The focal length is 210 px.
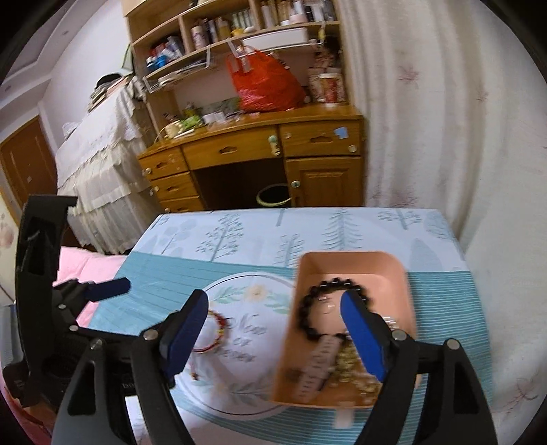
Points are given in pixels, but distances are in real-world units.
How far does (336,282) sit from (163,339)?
0.218 m

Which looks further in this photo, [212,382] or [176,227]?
[176,227]

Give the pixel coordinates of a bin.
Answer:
(274, 197)

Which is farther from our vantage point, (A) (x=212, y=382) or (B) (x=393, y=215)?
(B) (x=393, y=215)

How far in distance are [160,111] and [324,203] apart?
3.930ft

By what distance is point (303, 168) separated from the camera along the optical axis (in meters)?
0.878

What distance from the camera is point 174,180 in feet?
3.417

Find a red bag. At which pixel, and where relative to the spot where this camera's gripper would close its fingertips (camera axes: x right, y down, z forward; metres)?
(263, 84), offset (-0.048, -0.703, 0.619)

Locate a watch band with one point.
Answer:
(316,368)

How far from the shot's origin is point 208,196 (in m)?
1.158

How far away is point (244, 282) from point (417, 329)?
0.242 metres

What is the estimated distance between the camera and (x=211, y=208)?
3.915 feet

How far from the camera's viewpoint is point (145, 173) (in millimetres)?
1030

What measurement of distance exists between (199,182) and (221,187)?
8.28 inches

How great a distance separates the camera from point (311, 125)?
73.9 cm

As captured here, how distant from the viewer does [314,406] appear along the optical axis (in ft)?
0.429

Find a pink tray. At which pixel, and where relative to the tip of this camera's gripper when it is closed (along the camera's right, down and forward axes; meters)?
[345, 265], offset (0.090, 0.002, 0.125)

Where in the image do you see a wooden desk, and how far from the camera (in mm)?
(260, 151), 859 mm

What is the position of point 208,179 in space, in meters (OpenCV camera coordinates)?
(-0.378, -0.323, 1.135)

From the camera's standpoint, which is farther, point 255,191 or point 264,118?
point 255,191

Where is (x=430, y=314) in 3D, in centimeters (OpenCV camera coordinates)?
(19.6, 9.8, 19.4)

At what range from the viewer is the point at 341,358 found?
18.1cm

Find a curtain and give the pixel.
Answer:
(444, 120)
